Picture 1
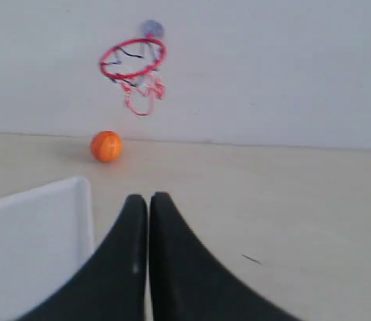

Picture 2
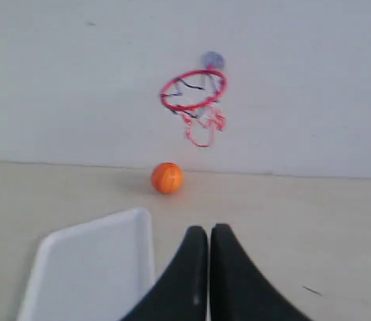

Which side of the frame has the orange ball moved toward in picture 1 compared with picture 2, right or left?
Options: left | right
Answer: left
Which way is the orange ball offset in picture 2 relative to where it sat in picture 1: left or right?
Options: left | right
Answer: right
